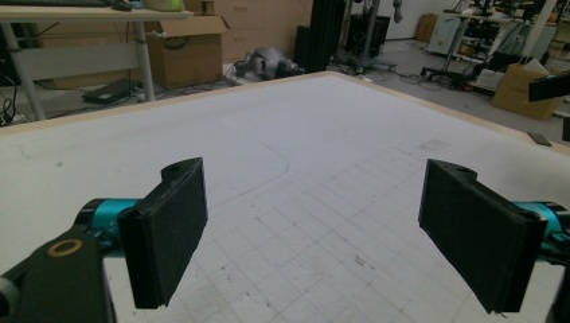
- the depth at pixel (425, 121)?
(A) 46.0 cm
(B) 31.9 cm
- A
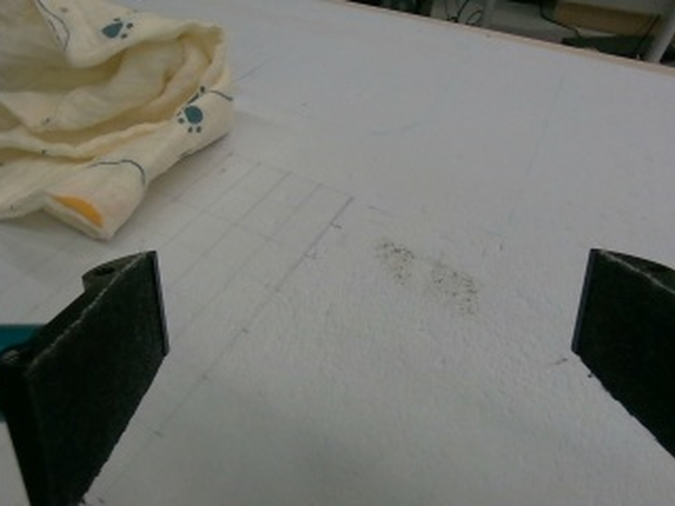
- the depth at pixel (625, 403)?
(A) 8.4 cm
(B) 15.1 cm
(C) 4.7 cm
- A
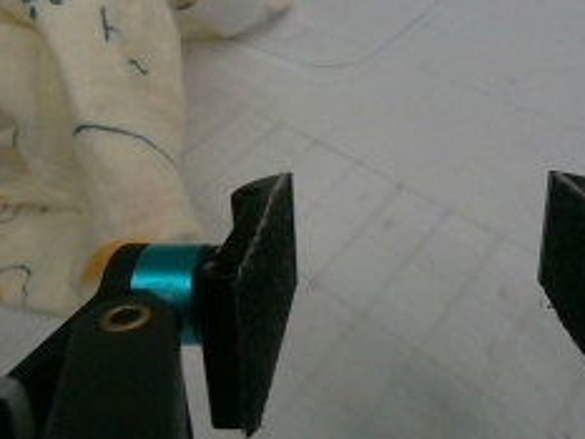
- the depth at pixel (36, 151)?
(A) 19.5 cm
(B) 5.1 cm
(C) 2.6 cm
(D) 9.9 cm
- A
